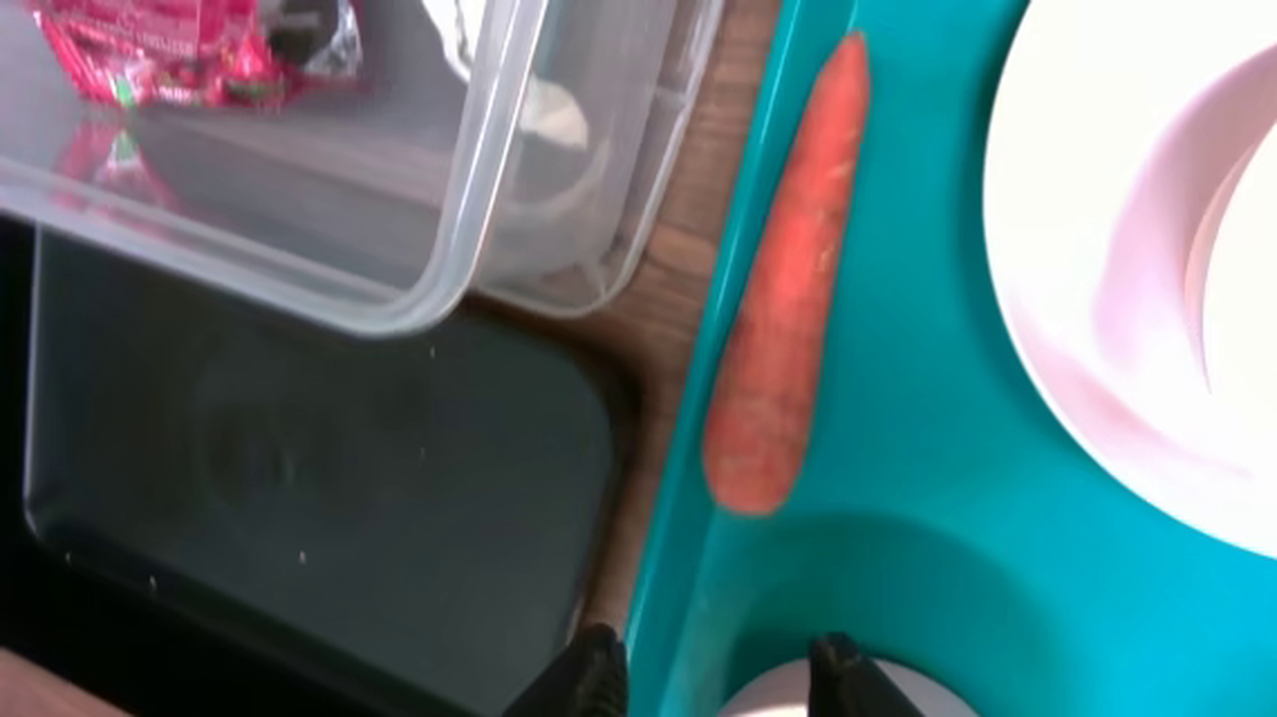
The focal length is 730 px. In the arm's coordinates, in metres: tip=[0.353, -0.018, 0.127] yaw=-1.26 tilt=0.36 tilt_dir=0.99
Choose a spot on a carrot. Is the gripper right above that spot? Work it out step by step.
Carrot: at (765, 393)
Where the gripper would land: (809, 457)
Gap right in the image ≈ -0.012 m
Gap up in the image ≈ 0.019 m
Image right, in the arm's axes = (cos(yaw), sin(yaw)) = (cos(-1.26), sin(-1.26)) = (0.306, -0.952)
Image up, in the arm's axes = (-sin(yaw), cos(yaw)) = (0.952, 0.306)
Move = gap right * image right + gap up * image up = -0.012 * (0.306, -0.952) + 0.019 * (0.952, 0.306) = (0.014, 0.017) m
New position = tip + move = (0.353, -0.018) + (0.014, 0.017) = (0.367, -0.001) m
Distance to move = sqrt(0.014^2 + 0.017^2) = 0.022 m
Lined up (within 0.02 m)? 0.022 >= 0.02, so no
